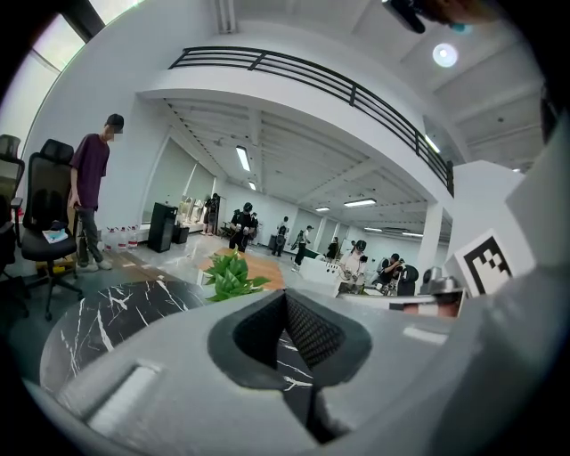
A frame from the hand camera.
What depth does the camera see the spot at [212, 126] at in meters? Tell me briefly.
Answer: Around 2.21 metres.
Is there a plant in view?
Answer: Yes.
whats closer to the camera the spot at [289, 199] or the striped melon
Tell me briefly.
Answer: I can't answer that: there isn't a striped melon in the photo.
